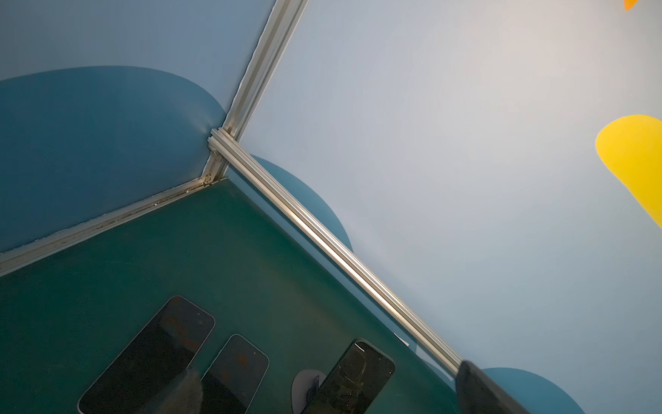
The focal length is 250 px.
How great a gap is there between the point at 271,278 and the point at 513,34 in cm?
53.2

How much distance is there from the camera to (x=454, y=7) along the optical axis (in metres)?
0.401

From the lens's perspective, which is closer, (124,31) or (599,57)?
(124,31)

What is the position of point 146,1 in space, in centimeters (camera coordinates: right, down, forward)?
(-18.9, -19.6, 27.7)

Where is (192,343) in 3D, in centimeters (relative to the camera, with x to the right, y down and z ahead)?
(-18.6, 17.1, 32.4)

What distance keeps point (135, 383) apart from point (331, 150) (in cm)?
44.0

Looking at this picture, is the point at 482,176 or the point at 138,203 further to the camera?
the point at 482,176

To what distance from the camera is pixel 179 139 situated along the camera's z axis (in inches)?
17.27

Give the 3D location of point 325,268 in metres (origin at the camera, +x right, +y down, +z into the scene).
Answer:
(-0.014, 0.141, 0.600)

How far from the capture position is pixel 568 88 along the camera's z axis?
15.40 inches

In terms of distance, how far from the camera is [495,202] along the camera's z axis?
0.464 meters

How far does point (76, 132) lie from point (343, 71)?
38.3 cm

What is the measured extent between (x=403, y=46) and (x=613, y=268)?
0.506m

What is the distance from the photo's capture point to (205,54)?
0.386 meters

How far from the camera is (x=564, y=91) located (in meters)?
0.394

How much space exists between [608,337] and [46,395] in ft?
2.799

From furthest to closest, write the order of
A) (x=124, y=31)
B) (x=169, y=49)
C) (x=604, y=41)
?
(x=604, y=41)
(x=169, y=49)
(x=124, y=31)

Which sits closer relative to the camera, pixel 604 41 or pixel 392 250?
pixel 604 41

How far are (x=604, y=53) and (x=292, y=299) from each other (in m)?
0.588

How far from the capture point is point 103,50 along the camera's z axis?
0.872 feet

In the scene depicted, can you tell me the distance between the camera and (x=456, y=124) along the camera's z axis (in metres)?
0.446

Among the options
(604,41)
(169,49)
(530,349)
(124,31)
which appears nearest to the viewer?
(124,31)

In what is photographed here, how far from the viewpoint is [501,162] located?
0.443 m
